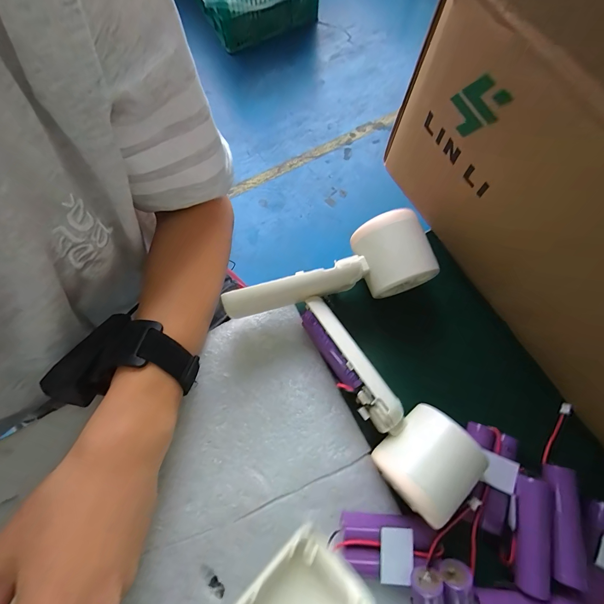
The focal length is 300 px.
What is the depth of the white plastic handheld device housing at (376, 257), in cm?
23.8
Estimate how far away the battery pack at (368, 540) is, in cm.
20.1
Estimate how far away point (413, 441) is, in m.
0.18
